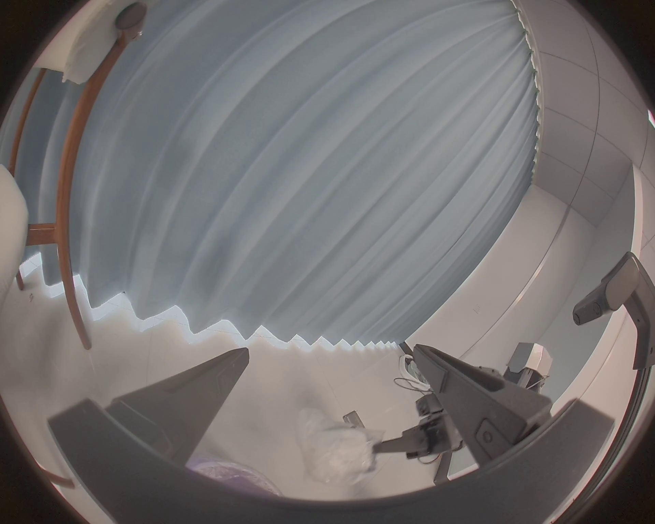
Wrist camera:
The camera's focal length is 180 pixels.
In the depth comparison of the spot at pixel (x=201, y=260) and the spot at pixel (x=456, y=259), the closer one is the spot at pixel (x=201, y=260).
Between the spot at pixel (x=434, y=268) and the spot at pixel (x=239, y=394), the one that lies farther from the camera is the spot at pixel (x=434, y=268).
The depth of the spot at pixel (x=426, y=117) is 40 centimeters.
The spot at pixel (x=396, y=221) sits 61 centimeters from the camera.
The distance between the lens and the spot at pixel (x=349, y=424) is 62 centimeters.
